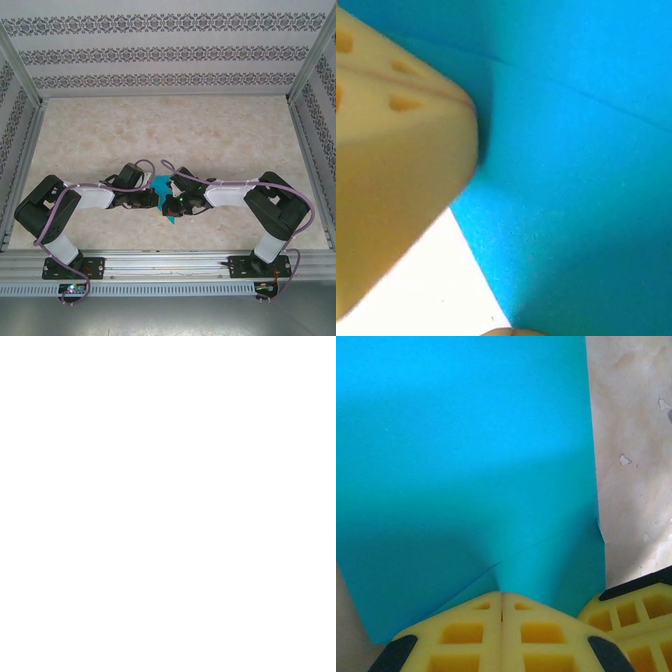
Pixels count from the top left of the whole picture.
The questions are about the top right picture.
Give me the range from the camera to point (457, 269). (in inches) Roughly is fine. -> Looks like 4 inches.
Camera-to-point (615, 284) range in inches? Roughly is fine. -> The depth is 3 inches.
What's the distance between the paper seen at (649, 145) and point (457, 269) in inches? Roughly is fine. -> It comes to 2 inches.
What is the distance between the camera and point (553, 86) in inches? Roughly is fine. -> It's roughly 3 inches from the lens.
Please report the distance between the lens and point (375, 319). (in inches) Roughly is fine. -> It's 5 inches away.
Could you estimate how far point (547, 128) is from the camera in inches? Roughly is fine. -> It's 3 inches away.
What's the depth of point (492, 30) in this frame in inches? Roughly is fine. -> Estimated at 3 inches.
